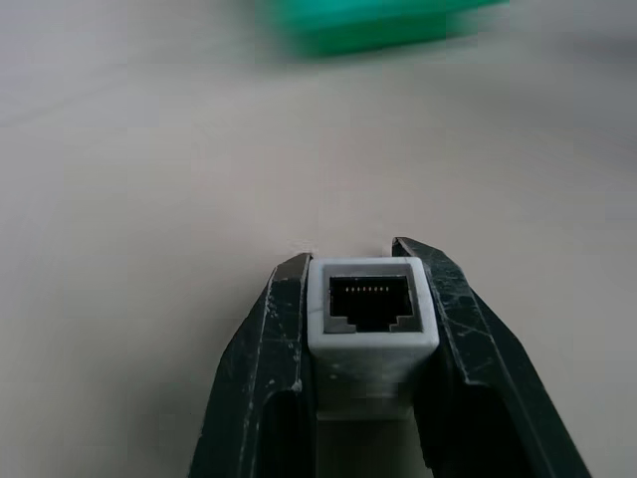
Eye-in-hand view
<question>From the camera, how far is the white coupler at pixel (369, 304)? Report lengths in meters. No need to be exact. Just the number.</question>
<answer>0.07</answer>
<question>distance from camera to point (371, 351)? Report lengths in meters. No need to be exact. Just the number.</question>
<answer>0.06</answer>
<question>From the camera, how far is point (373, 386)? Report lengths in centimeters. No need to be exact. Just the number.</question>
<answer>7</answer>
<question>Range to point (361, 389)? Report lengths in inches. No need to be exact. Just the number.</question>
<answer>3</answer>
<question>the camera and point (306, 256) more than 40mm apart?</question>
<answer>yes</answer>
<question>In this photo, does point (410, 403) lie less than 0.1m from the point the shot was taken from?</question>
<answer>yes</answer>
